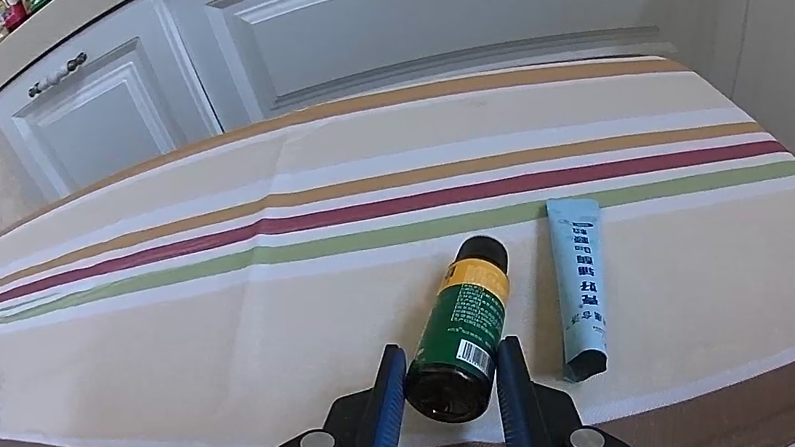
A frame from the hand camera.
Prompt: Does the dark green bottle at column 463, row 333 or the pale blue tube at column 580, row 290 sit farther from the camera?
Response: The pale blue tube.

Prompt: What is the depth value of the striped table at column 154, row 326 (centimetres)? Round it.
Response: 18 centimetres.

